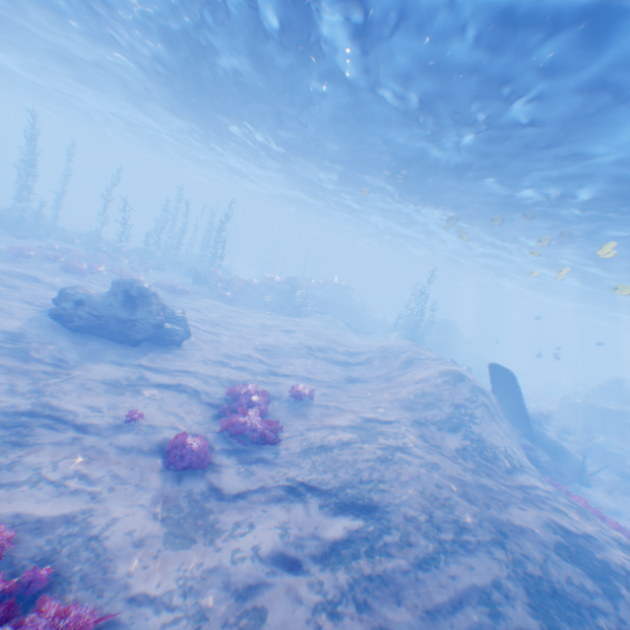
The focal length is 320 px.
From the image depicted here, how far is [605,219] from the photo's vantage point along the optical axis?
16203 millimetres

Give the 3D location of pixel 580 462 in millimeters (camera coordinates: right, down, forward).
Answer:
(13297, 7376, 15789)

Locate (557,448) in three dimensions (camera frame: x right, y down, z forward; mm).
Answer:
(13180, 7245, 17109)

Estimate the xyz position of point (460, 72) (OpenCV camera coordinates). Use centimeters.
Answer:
(461, -771, 1001)

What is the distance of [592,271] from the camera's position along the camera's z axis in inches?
1028

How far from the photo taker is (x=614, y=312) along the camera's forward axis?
40375 millimetres

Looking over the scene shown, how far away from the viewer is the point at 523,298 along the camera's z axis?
59938 mm

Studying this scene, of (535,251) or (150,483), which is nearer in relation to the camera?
(150,483)

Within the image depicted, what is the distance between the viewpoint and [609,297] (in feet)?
109

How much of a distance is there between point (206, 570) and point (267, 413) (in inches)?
221

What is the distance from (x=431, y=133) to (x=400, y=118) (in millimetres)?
1589

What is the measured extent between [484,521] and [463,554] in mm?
1033

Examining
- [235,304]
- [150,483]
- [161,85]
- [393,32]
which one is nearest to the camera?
[150,483]

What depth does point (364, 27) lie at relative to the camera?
31.5 feet

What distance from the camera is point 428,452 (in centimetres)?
906

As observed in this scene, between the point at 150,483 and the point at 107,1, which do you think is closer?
the point at 150,483

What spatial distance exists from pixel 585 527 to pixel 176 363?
13.1 meters

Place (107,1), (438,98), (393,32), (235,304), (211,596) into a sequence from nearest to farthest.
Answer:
(211,596) < (393,32) < (438,98) < (107,1) < (235,304)

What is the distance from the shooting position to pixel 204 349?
14523 millimetres

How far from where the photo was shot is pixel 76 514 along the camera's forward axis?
553 centimetres

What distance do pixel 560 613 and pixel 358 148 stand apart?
20016mm

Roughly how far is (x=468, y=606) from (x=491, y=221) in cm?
1635

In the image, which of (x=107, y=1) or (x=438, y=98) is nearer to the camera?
(x=438, y=98)
